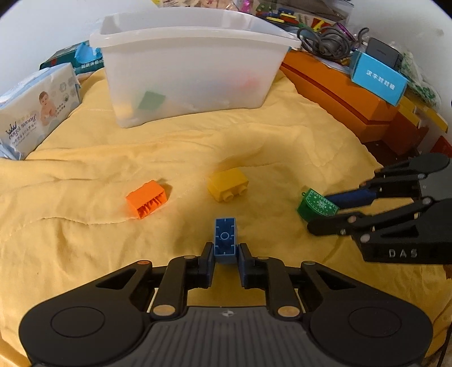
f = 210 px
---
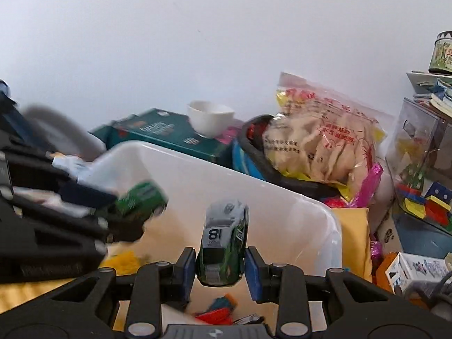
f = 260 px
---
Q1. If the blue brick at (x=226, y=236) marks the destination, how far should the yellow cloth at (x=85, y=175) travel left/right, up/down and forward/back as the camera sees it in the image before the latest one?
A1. Right 14.8 centimeters, down 5.3 centimeters, back 3.3 centimeters

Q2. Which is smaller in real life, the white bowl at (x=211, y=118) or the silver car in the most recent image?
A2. The silver car

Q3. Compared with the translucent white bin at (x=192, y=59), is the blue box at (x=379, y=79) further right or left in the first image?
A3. Right

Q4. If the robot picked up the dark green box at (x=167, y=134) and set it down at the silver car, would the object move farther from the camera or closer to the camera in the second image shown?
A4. Closer

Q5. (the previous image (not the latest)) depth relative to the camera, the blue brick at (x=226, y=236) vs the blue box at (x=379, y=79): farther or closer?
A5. Closer

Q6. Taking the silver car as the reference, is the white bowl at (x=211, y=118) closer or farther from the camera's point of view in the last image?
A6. Farther

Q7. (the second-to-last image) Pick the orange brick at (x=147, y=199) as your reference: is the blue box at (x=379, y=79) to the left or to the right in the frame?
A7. Right

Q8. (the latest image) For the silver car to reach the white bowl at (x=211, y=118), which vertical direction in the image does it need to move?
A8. Up

